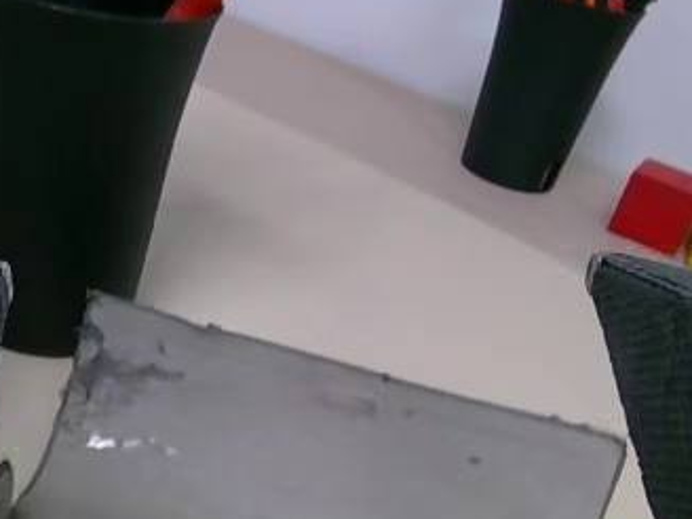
30 cm — is pixel (648, 193) closer than that to the camera?
A. Yes
B. No
B. No
depth of pixel (627, 9)
A. 28.9 cm
B. 16.2 cm
C. 51.6 cm
C. 51.6 cm
Now find how far pixel (79, 395) is from pixel (136, 104).
A. 52.5 cm
B. 8.3 cm
C. 28.3 cm
D. 15.3 cm
B. 8.3 cm
Depth reading at pixel (638, 235)?
A. 245.5 cm
B. 535.4 cm
C. 51.6 cm
D. 112.6 cm
C. 51.6 cm
What's the z-distance of pixel (182, 77) from the camera?
A. 91.3 cm
B. 23.9 cm
C. 46.7 cm
B. 23.9 cm
Which is the far one, pixel (79, 395) or pixel (644, 427)?
A. pixel (644, 427)
B. pixel (79, 395)
B. pixel (79, 395)
the camera and pixel (136, 104) more than 40 cm apart?
A. No
B. Yes
A. No
What is the true 3D distance from pixel (627, 9) to pixel (638, 235)?
A. 13.2 cm
B. 18.6 cm
A. 13.2 cm
